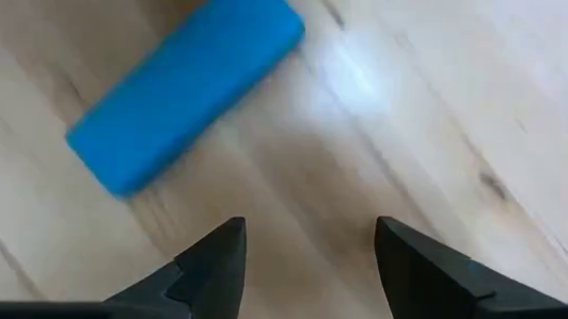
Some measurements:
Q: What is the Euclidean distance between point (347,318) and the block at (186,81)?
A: 0.093 m.
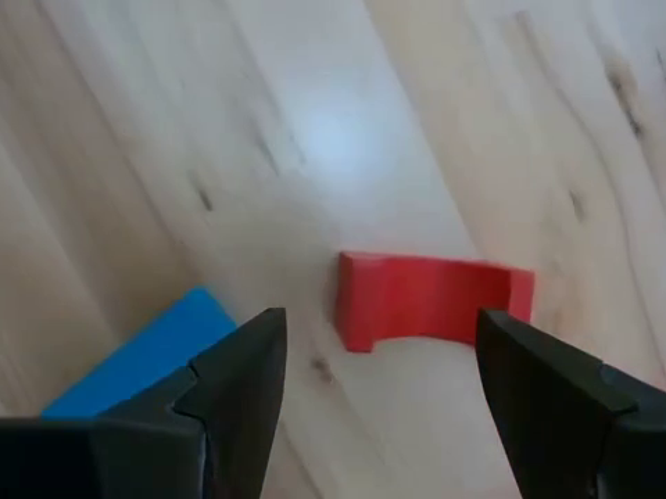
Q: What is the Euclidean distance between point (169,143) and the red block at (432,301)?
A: 0.107 m.
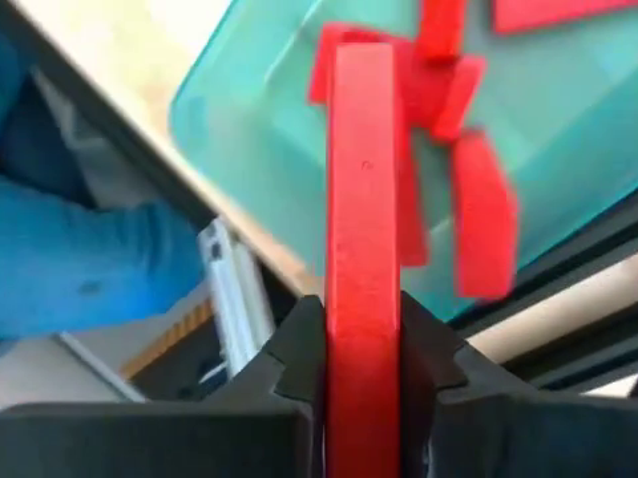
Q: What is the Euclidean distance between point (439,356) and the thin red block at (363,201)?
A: 0.033 m.
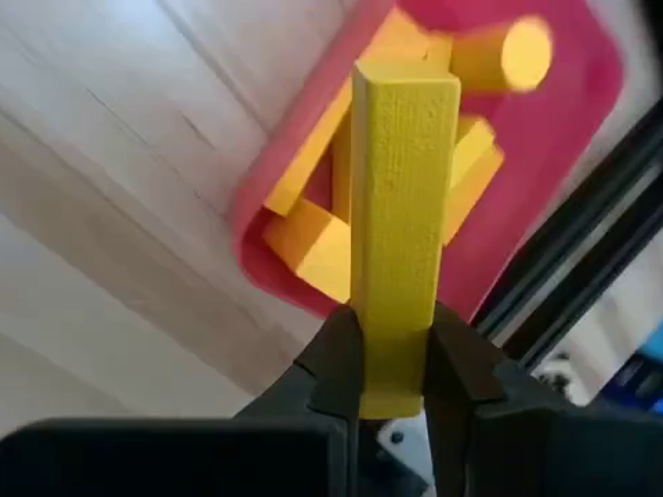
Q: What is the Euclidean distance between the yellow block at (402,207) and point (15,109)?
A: 0.187 m.
